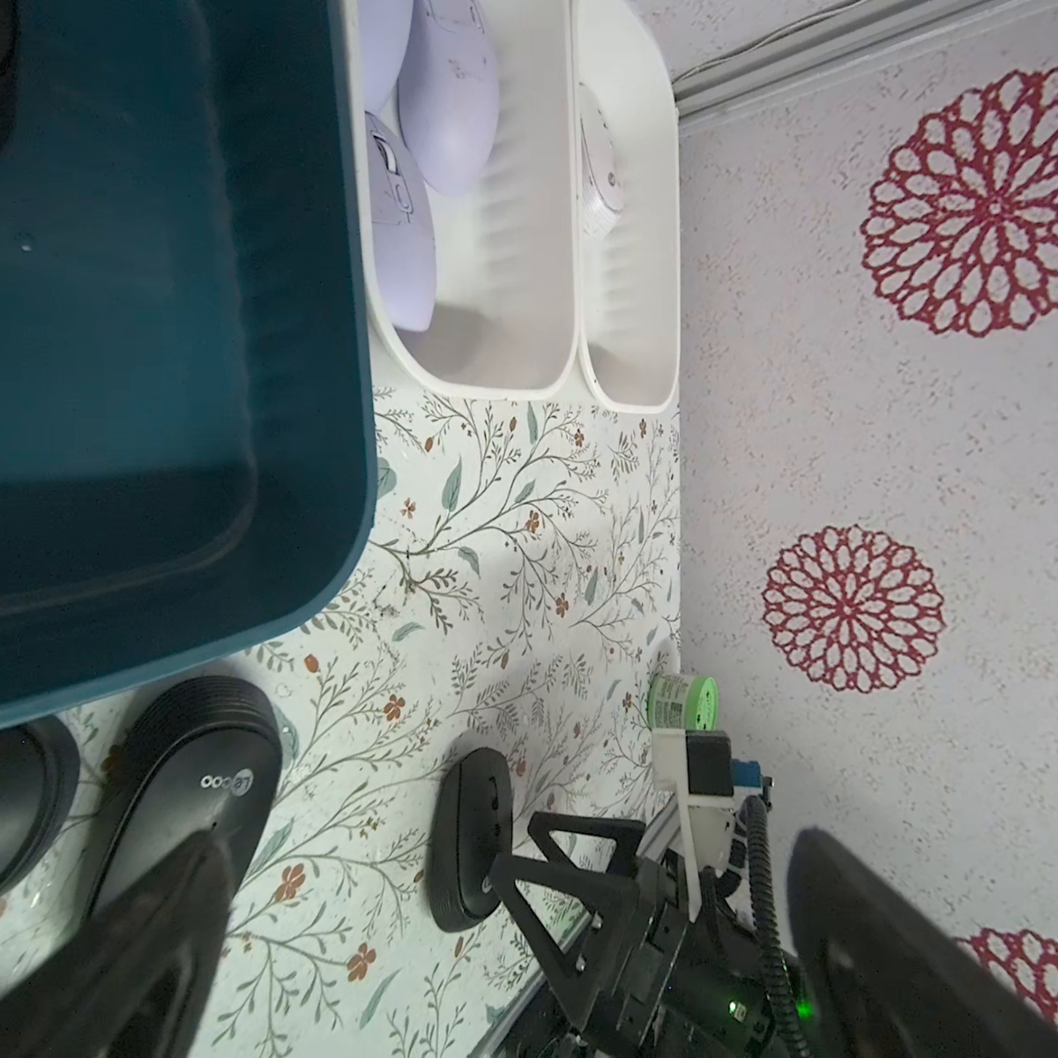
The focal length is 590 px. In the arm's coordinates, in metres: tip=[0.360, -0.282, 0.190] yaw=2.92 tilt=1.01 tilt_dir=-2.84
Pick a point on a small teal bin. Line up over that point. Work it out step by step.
Small teal bin: at (43, 446)
Where the gripper would land: (80, 672)
Error right in the image ≈ -0.010 m
Error up in the image ≈ 0.072 m
Image right, in the arm's axes = (cos(yaw), sin(yaw)) = (cos(2.92), sin(2.92)) = (-0.976, 0.220)
Image up, in the arm's axes = (-sin(yaw), cos(yaw)) = (-0.220, -0.976)
Move = error right × image right + error up × image up = -0.010 × (-0.976, 0.220) + 0.072 × (-0.220, -0.976) = (-0.006, -0.072) m
Target = tip + move = (0.360, -0.282) + (-0.006, -0.072) = (0.354, -0.354) m
Distance to move = √((-0.006)² + (-0.072)²) = 0.072 m
Lined up before moving (within 0.02 m)? 0.072 ≥ 0.02, so no
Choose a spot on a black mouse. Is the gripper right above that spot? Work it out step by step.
Black mouse: at (197, 773)
Where the gripper would land: (80, 672)
Error right in the image ≈ 0.029 m
Error up in the image ≈ -0.039 m
Image right, in the arm's axes = (cos(yaw), sin(yaw)) = (cos(2.92), sin(2.92)) = (-0.976, 0.220)
Image up, in the arm's axes = (-sin(yaw), cos(yaw)) = (-0.220, -0.976)
Move = error right × image right + error up × image up = 0.029 × (-0.976, 0.220) + (-0.039) × (-0.220, -0.976) = (-0.020, 0.044) m
Target = tip + move = (0.360, -0.282) + (-0.020, 0.044) = (0.340, -0.238) m
Distance to move = √((-0.020)² + 0.044²) = 0.048 m
Lined up (within 0.02 m)? 0.048 ≥ 0.02, so no
